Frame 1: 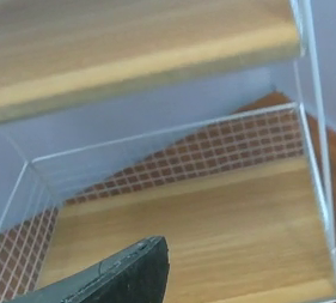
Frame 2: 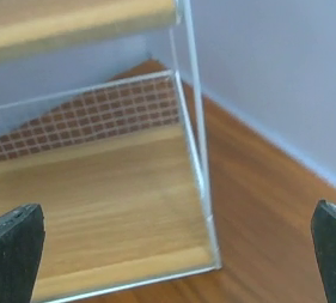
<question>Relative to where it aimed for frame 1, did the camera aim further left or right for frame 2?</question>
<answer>right</answer>
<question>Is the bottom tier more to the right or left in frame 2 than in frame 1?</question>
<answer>left</answer>
